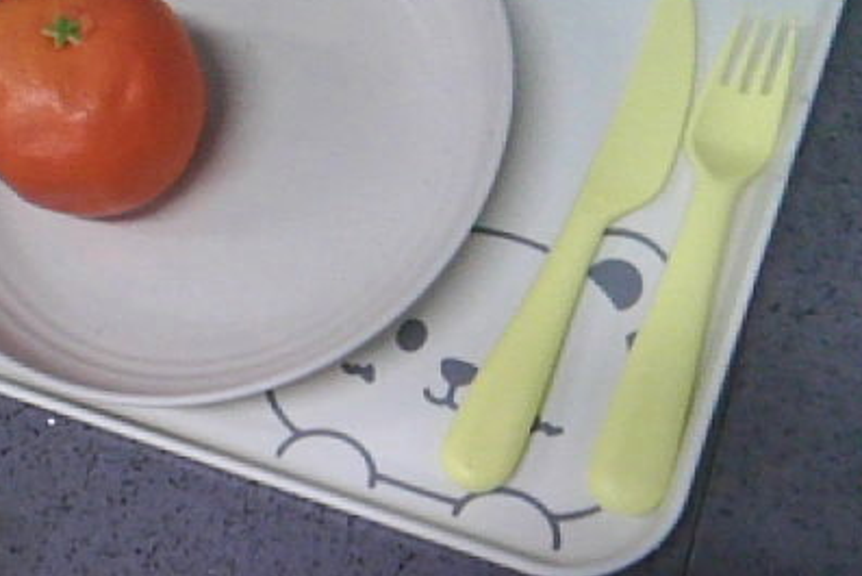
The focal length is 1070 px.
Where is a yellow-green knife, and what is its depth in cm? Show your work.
Pixel: (485, 444)
Endpoints: (469, 489), (694, 24)
Size in the image = √((694 - 469)² + (489 - 24)²) = 517 px
Physical size ≈ 16.3 cm
Depth = focal length · physical size / size in the image = 1070 · 16.3 / 517 = 33.7 cm
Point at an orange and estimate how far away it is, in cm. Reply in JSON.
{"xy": [81, 74], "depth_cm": 29.5}
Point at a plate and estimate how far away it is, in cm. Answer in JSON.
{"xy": [335, 183], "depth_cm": 34.2}
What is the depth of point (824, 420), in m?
0.307
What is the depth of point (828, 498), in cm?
30.2
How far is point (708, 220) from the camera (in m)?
0.314
